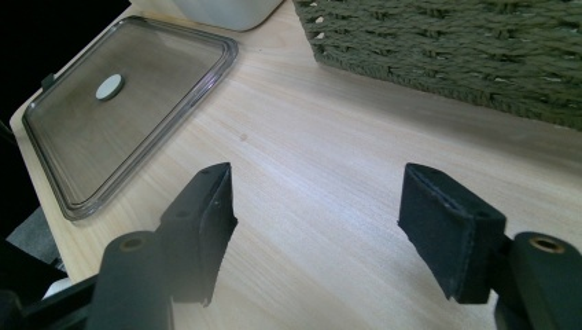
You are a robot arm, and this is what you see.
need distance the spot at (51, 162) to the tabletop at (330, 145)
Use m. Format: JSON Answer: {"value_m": 0.288}
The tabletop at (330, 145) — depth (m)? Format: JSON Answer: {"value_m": 0.178}
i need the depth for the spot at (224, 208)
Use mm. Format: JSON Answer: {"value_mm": 91}
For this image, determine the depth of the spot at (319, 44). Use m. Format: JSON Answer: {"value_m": 0.201}
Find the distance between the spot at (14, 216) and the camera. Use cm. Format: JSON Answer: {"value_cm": 122.6}
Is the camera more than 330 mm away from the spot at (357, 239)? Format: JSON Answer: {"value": false}
